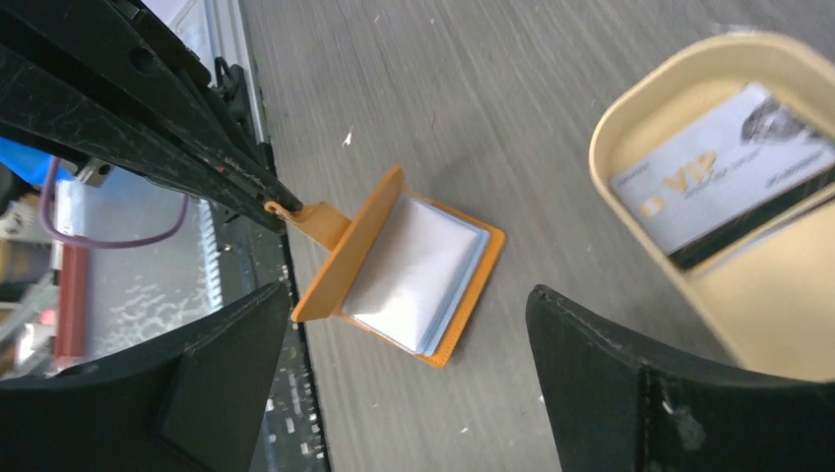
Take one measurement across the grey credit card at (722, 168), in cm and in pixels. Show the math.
Actual size ≈ 6.3 cm
Edge pixels: (692, 124), (760, 224)
Size in the image = √((760 - 692)² + (224 - 124)²) = 121 px
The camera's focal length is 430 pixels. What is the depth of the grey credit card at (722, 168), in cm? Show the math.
Distance from the camera = focal length × actual size / size in the image = 430 × 6.3 / 121 = 22.4 cm
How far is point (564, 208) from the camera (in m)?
0.276
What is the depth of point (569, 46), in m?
0.294
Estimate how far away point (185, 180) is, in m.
0.165
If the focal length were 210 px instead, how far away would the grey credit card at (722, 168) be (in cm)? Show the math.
Distance from the camera = focal length × actual size / size in the image = 210 × 6.3 / 121 = 10.9 cm
